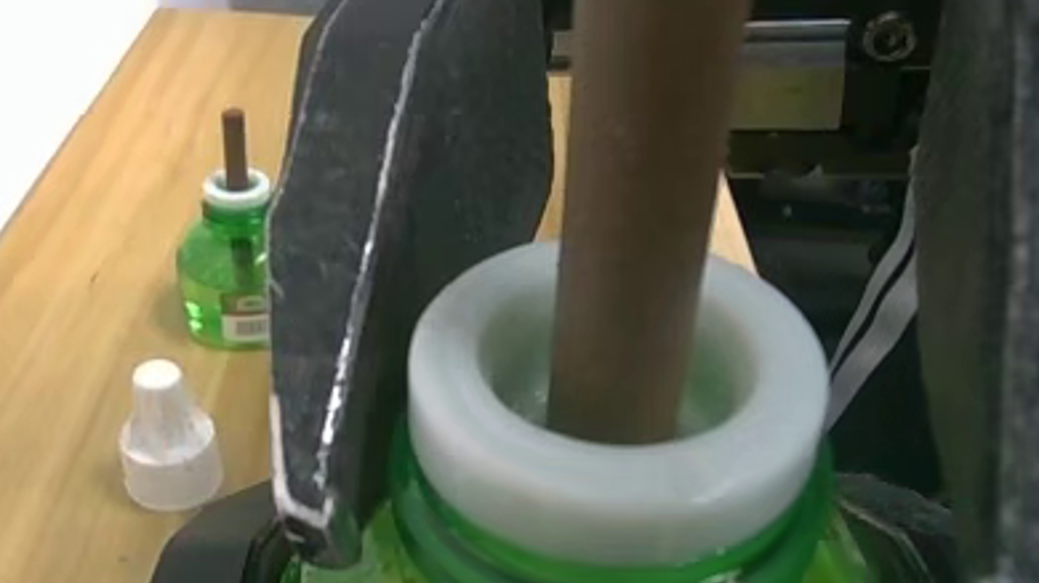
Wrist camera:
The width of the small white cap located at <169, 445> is 2.4 centimeters.
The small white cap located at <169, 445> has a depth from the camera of 26.4 centimeters.
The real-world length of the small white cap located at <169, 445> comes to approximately 4.1 centimeters.
